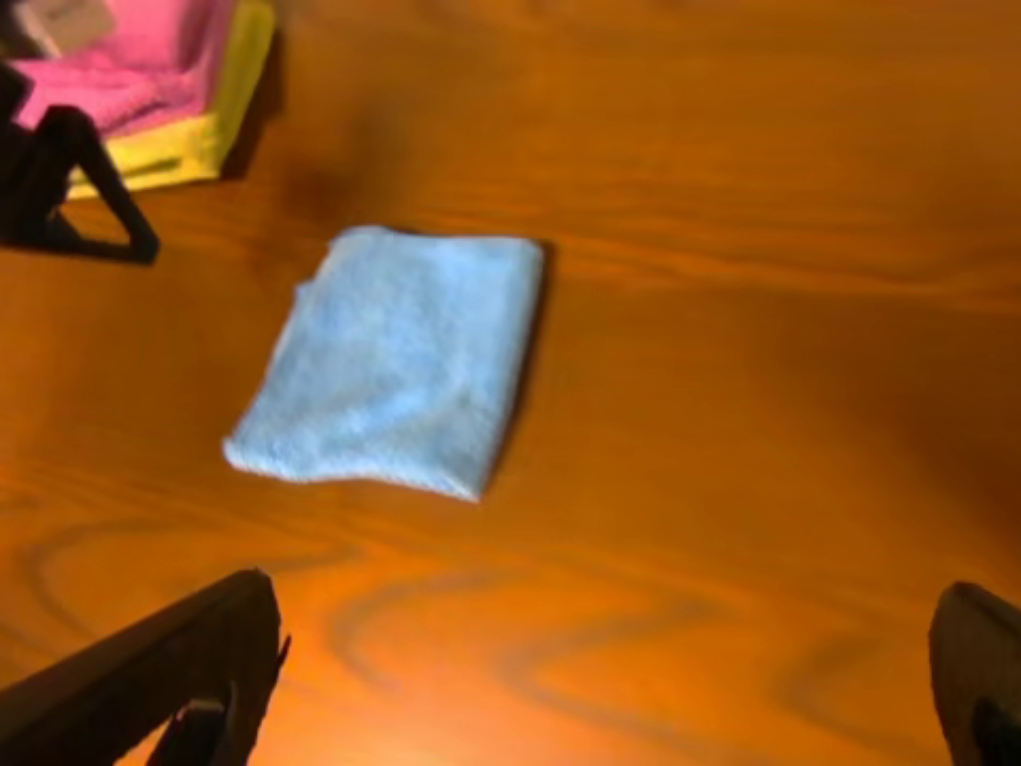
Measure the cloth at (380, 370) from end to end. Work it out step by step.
True size ≈ 15.2 cm
Endpoints: (357, 477), (411, 234)
Apparent size = √((411 − 357)² + (477 − 234)²) = 249 px
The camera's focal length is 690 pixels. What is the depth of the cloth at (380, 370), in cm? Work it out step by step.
Depth = focal length × true size / apparent size = 690 × 15.2 / 249 = 42.1 cm
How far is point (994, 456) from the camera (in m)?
0.35
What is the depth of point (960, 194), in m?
0.41
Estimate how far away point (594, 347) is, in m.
0.41
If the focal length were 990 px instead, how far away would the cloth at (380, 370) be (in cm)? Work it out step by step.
Depth = focal length × true size / apparent size = 990 × 15.2 / 249 = 60.4 cm
